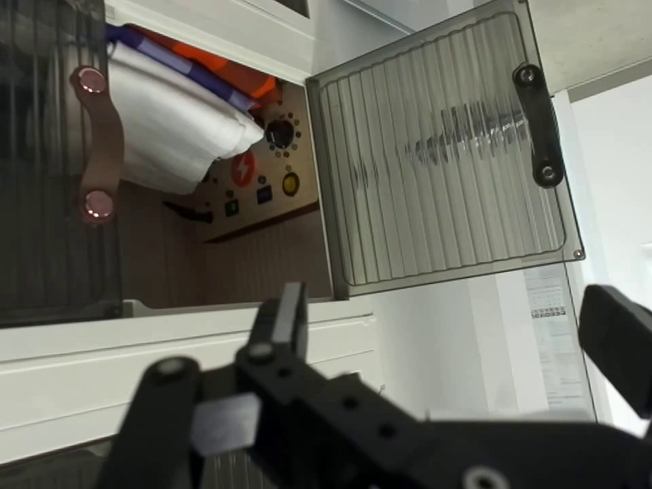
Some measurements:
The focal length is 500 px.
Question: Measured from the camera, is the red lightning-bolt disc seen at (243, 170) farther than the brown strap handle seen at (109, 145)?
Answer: yes

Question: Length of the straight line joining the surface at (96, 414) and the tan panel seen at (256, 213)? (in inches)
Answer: 11.0 inches

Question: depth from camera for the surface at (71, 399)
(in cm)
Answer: 26.0 centimetres

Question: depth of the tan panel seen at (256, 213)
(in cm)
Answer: 51.3 centimetres

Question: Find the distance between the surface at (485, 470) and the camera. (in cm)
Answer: 7.3 centimetres

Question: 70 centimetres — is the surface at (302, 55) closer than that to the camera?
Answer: yes

